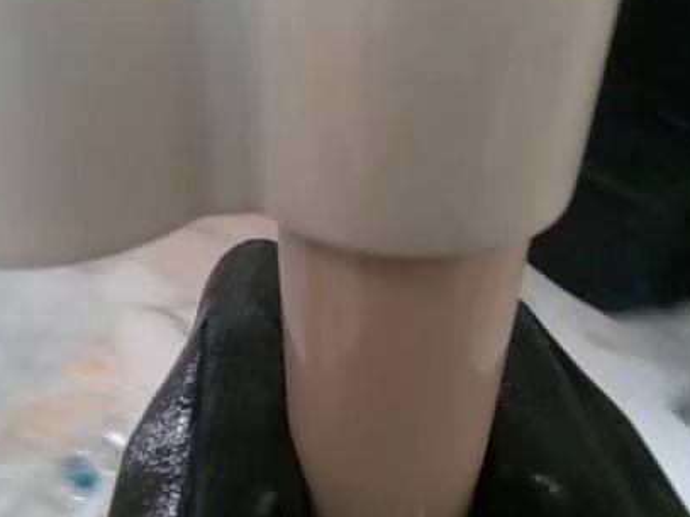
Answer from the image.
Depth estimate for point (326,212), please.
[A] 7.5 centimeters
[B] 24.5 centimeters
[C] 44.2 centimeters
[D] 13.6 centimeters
[A] 7.5 centimeters
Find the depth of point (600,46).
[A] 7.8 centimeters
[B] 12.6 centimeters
[A] 7.8 centimeters
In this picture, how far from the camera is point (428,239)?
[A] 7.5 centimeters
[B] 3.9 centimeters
[A] 7.5 centimeters
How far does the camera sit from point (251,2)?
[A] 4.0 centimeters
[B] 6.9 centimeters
[B] 6.9 centimeters
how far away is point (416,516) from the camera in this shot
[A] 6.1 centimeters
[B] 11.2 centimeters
[A] 6.1 centimeters
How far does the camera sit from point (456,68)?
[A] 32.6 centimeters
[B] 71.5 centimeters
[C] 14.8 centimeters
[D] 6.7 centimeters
[D] 6.7 centimeters
